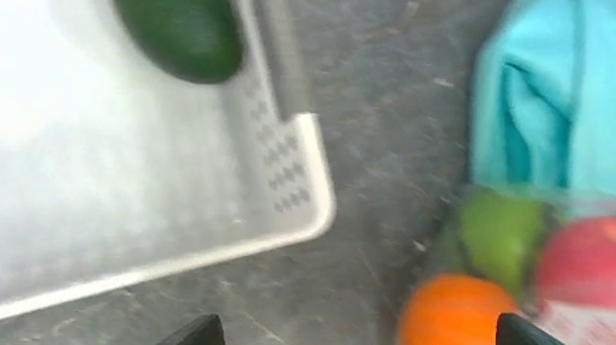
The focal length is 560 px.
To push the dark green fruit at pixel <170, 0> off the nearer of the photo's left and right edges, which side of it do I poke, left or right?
right
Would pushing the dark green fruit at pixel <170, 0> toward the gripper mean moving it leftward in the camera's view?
no
